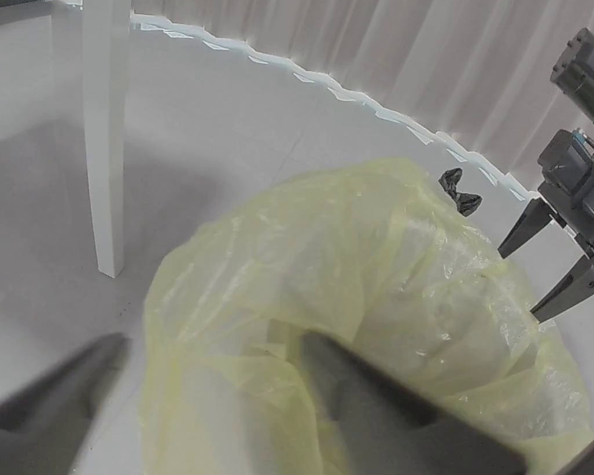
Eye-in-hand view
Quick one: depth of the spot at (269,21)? 106 cm.
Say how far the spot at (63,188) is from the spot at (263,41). 110 cm.
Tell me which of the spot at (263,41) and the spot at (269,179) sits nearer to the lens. The spot at (269,179).
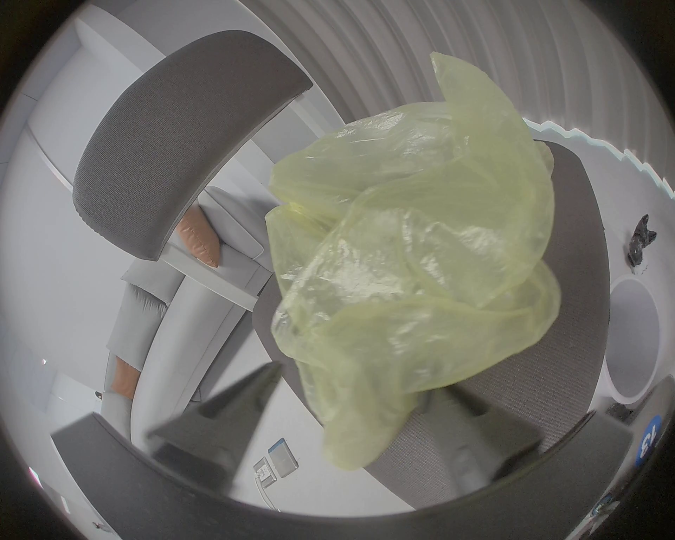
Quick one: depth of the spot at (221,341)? 85 cm.
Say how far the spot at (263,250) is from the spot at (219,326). 46 cm.
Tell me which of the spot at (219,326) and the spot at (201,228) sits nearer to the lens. The spot at (201,228).
